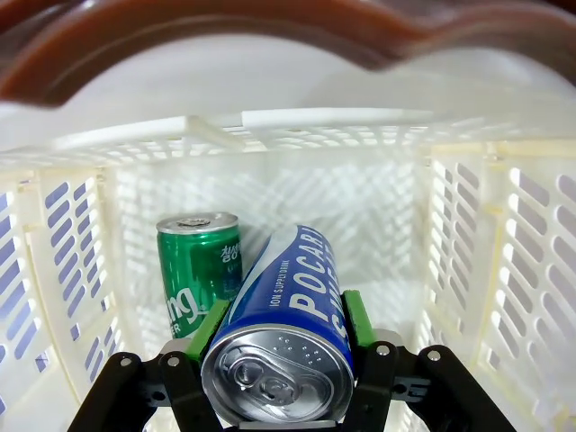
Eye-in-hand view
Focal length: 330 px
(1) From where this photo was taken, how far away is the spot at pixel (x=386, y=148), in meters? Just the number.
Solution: 0.212
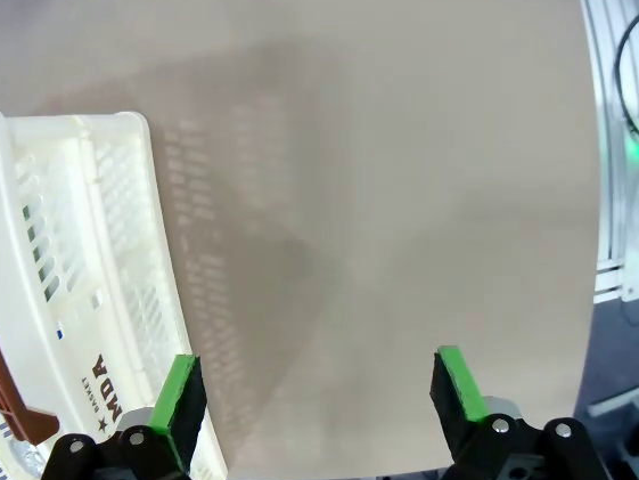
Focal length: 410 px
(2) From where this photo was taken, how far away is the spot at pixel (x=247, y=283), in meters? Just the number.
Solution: 0.333
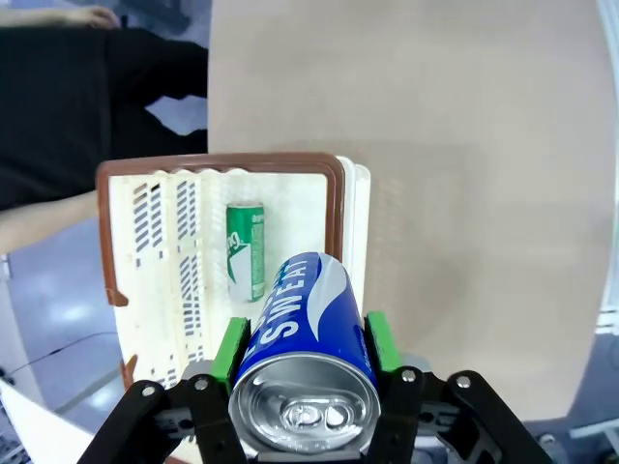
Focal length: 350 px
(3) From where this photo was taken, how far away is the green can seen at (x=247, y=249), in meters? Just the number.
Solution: 0.456
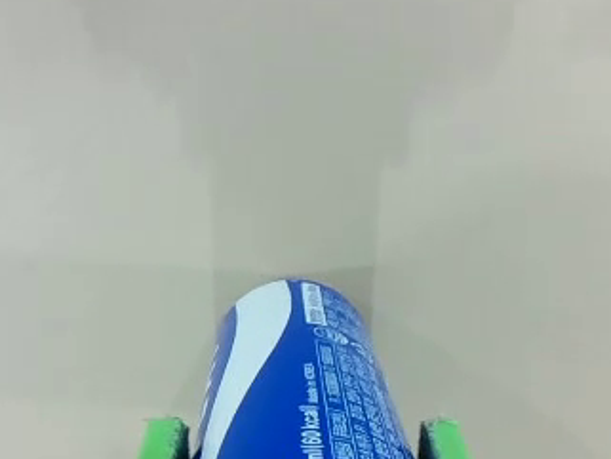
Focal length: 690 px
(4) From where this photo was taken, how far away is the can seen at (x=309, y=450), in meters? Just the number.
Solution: 0.114
